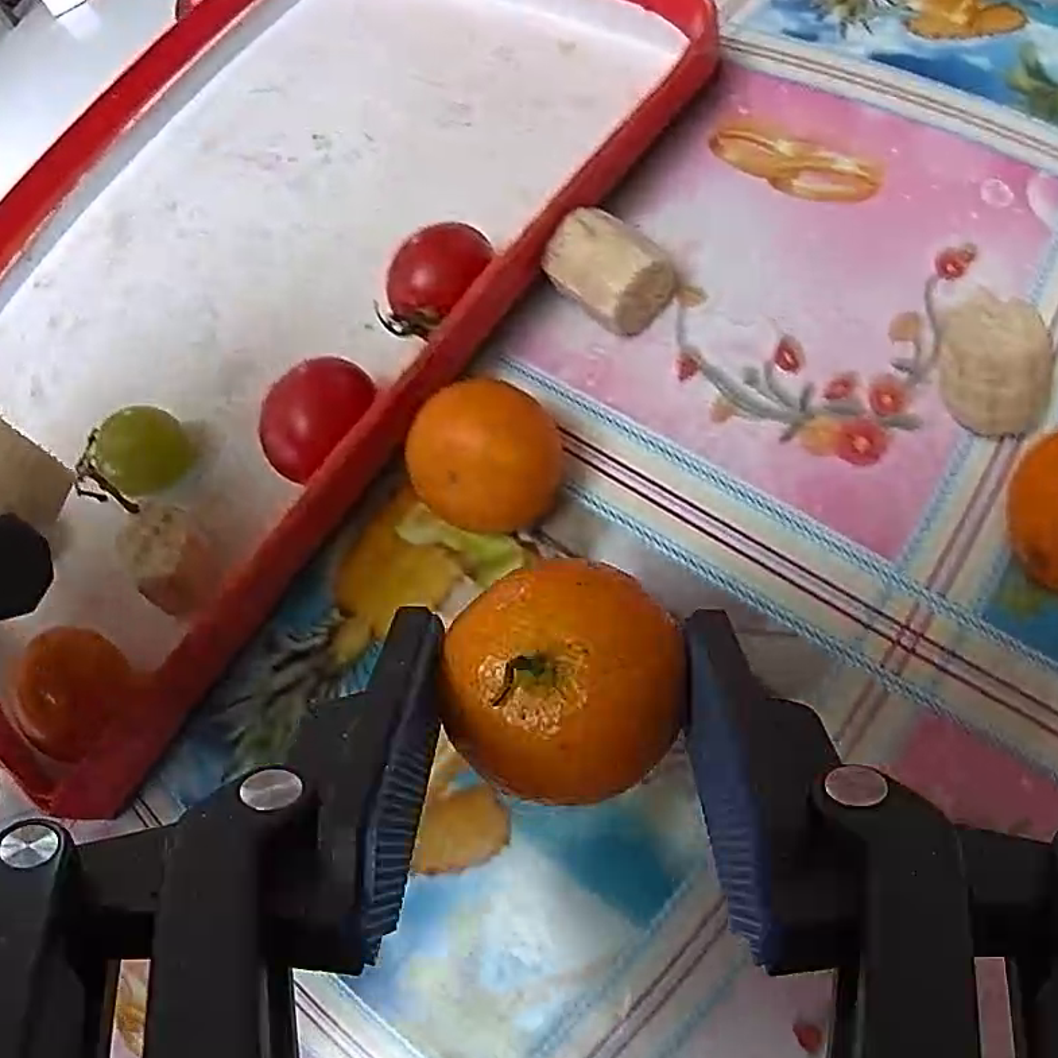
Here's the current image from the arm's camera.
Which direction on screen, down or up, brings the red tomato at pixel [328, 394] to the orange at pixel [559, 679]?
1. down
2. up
1
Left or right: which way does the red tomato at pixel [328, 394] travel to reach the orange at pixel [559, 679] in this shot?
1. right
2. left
1
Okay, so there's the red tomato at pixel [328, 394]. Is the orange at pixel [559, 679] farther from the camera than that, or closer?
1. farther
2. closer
2
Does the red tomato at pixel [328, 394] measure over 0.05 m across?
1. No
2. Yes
1
